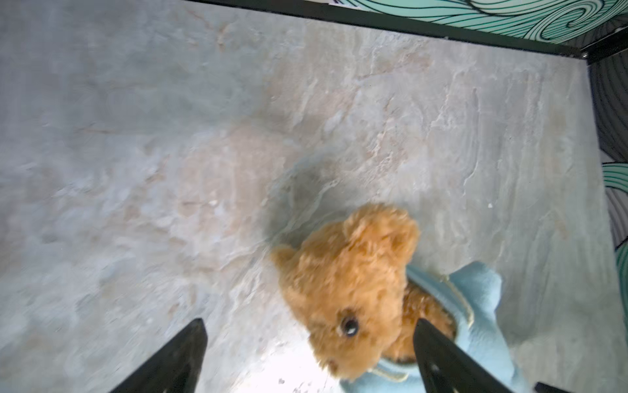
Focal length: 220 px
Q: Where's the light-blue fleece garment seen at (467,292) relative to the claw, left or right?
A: I'm going with right.
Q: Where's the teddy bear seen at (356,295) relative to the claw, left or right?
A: I'm going with right.
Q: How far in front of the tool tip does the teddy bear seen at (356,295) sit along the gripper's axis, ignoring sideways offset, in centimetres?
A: 5.9 cm in the pointing direction.
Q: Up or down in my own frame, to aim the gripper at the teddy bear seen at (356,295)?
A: You'd move down.
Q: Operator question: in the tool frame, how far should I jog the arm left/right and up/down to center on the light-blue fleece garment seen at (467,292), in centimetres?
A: Shift 15.2 cm right and 7.7 cm down.
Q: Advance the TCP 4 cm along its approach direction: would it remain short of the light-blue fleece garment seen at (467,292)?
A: Yes
